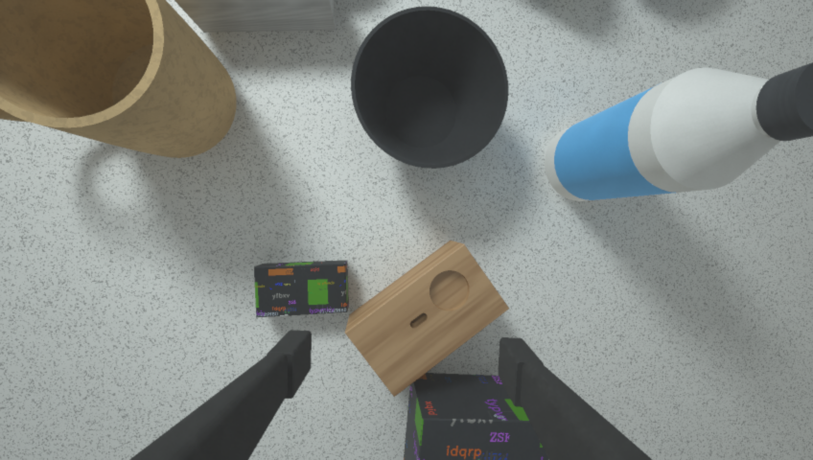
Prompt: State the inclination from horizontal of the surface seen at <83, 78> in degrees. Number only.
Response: 87

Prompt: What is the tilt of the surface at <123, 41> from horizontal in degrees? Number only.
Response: 87

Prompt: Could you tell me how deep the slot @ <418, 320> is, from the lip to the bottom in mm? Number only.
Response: 11

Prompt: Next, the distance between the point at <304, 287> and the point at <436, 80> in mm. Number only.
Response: 198

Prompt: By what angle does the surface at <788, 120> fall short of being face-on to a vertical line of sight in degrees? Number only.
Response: 90

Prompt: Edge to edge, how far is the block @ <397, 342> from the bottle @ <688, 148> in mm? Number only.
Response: 102

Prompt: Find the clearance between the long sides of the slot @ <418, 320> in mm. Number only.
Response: 6

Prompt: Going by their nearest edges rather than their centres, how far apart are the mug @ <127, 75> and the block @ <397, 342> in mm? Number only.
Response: 172

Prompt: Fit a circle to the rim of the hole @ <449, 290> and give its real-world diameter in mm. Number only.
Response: 30

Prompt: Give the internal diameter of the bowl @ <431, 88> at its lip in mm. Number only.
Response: 102

